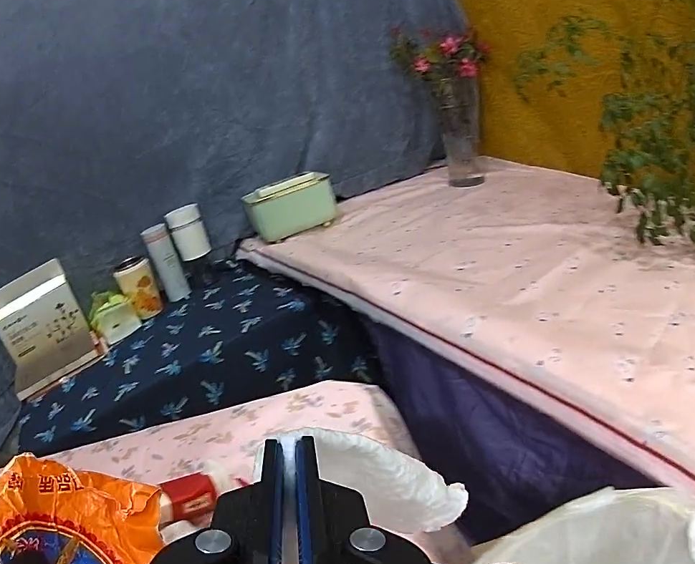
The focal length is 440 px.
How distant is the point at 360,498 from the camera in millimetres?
93

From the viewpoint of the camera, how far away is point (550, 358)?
1.374 feet

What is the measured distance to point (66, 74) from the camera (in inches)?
30.63

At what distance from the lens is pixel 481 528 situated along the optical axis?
84.9 centimetres

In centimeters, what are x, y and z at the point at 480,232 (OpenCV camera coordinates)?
(24.7, -9.6, 80.0)

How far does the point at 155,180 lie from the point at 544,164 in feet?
3.237

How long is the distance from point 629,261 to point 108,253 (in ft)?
3.507

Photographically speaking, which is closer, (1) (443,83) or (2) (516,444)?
(2) (516,444)

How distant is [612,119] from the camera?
0.501 meters

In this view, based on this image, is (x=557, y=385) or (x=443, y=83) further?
(x=443, y=83)

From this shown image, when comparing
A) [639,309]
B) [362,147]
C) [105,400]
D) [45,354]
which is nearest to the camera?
[639,309]

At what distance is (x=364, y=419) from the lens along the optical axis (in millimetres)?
474

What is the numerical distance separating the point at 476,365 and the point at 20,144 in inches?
39.10

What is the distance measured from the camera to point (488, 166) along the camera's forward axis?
119.8 cm

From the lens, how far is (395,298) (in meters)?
0.621

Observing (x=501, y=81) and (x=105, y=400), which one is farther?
(x=501, y=81)

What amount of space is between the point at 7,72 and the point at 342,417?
99.7cm

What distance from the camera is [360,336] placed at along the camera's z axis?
946 mm

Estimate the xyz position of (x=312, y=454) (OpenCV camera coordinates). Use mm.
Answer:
(-9, 45, 109)

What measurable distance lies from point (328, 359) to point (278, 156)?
1.758ft

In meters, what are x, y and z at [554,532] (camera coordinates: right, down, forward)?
(0.174, 0.190, 0.286)

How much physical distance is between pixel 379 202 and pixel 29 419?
936 mm

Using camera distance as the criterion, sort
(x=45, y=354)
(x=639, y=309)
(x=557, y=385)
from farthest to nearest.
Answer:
(x=45, y=354) → (x=639, y=309) → (x=557, y=385)
